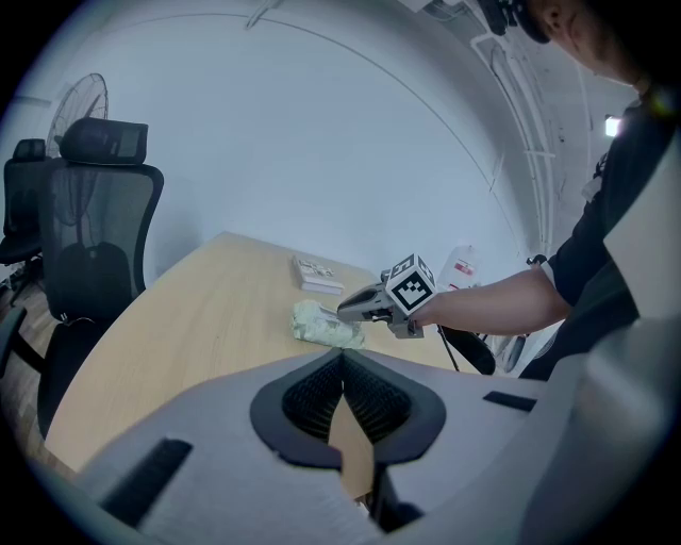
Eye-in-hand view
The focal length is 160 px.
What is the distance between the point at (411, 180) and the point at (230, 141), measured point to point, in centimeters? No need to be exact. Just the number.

118

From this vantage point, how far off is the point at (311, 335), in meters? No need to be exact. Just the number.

0.33

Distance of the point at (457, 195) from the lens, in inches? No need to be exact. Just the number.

49

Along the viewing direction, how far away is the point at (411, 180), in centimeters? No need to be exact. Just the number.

104

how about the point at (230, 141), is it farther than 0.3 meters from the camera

Yep.

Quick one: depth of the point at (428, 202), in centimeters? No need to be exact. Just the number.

116

